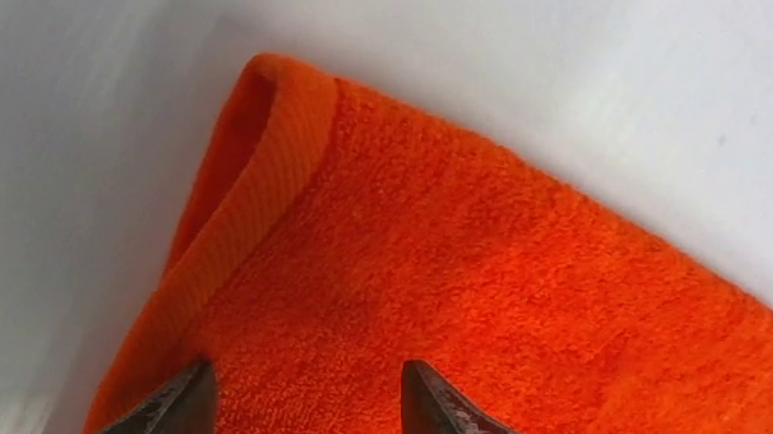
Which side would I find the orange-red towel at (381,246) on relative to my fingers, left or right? right
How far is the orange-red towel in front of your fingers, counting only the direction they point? about 2.5 cm
